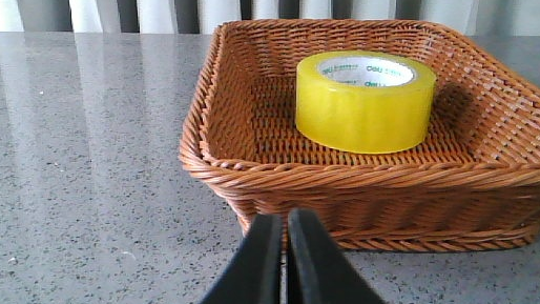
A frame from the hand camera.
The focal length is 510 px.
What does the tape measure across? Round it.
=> Around 0.11 m
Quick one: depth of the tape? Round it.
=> Around 0.37 m
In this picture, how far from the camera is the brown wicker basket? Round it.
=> Around 0.36 m
